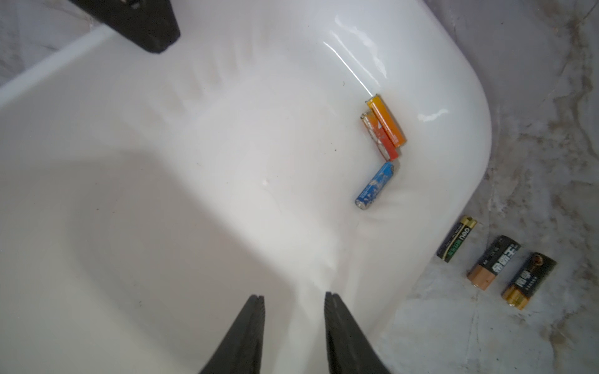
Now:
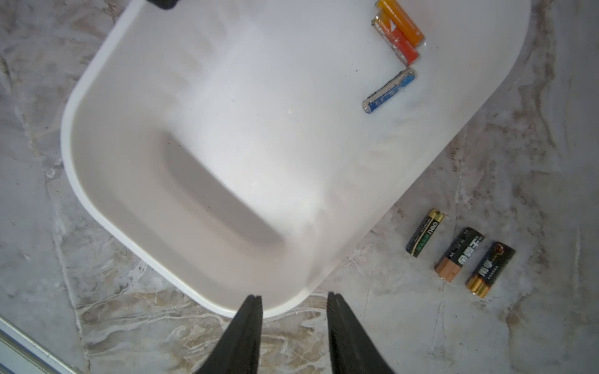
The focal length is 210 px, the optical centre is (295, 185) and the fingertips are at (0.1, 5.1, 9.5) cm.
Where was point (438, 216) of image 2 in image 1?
[470, 222]
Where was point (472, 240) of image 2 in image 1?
[507, 248]
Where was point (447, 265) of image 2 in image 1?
[481, 272]
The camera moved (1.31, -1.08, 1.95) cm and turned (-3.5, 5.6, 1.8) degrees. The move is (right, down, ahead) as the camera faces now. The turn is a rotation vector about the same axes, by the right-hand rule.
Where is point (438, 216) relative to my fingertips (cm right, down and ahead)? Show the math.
Match in image 1: (470, 222)
Lens distortion: small
Without the rotation = (470, 222) rotated by (3.5, -5.6, -1.8) degrees = (437, 202)
Disparity in y = 202 - 216 = -14 px
Pixels from centre = 202 - 185 = 17 px
Depth = (focal length * move down - pixels from centre * move ahead) / disparity = (210 * (-1.08) - 17 * 1.95) / (-14) = (-226.8 - 33.15) / (-14) = -259.95 / (-14) = 18.6 cm
Right of the camera: about 12.7 cm
Down from the camera: about 2.5 cm
From the fingertips = (right, down, depth) - fingertips = (12.7, 2.5, 18.6) - (0.1, 5.1, 9.5) = (12.6, -2.6, 9.1) cm
Between the fingers? no
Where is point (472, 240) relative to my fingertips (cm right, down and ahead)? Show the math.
Match in image 1: (507, 248)
Lens distortion: small
Without the rotation = (507, 248) rotated by (3.5, -5.6, -1.8) degrees = (468, 224)
Disparity in y = 224 - 240 = -16 px
Pixels from centre = 224 - 185 = 39 px
Depth = (focal length * move down - pixels from centre * move ahead) / disparity = (210 * (-1.08) - 39 * 1.95) / (-16) = (-226.8 - 76.05) / (-16) = -302.85 / (-16) = 18.9 cm
Right of the camera: about 15.9 cm
Down from the camera: about 4.6 cm
From the fingertips = (right, down, depth) - fingertips = (15.9, 4.6, 18.9) - (0.1, 5.1, 9.5) = (15.8, -0.5, 9.4) cm
Between the fingers? no
